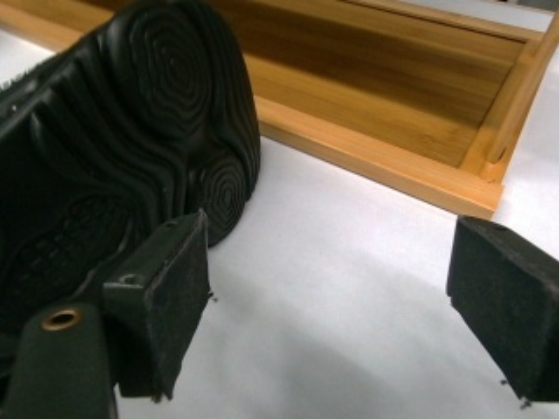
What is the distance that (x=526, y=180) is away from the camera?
18.5 cm

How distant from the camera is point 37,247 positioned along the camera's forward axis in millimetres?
95

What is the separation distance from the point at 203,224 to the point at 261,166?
0.336 ft

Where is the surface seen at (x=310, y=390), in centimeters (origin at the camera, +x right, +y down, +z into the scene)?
(1.0, 5.8, 12.0)

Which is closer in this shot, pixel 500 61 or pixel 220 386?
pixel 220 386

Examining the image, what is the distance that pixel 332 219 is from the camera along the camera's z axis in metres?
0.169

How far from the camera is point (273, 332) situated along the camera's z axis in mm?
134

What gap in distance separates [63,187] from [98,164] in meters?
0.011

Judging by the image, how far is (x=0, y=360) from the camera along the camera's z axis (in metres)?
0.084

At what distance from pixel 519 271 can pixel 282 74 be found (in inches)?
8.31

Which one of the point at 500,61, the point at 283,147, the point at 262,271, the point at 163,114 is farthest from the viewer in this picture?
the point at 500,61

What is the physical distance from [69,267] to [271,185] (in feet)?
0.330

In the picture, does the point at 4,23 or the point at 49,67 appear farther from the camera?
the point at 4,23

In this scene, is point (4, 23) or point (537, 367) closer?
point (537, 367)

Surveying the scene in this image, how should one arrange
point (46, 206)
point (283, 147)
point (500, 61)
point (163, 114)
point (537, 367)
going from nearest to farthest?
point (537, 367) → point (46, 206) → point (163, 114) → point (283, 147) → point (500, 61)

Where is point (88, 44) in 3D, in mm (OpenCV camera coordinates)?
(-49, -42, 98)

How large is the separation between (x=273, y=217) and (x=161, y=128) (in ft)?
0.227

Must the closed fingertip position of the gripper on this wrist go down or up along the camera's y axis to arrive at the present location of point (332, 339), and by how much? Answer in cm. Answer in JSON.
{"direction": "down", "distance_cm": 3.9}

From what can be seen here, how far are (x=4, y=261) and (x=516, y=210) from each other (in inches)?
7.57

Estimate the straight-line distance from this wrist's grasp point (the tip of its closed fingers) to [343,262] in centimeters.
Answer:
4.6

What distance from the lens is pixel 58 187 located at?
0.096 m

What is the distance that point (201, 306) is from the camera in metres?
0.094

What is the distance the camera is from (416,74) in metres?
0.251

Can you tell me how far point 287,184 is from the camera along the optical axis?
0.185m

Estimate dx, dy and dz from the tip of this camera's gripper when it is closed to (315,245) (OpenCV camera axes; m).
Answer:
(0.003, 0.009, 0.048)

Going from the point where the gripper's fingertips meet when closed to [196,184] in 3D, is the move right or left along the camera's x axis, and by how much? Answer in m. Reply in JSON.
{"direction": "left", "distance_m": 0.042}

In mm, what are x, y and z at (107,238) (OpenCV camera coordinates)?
(-50, 8, 111)
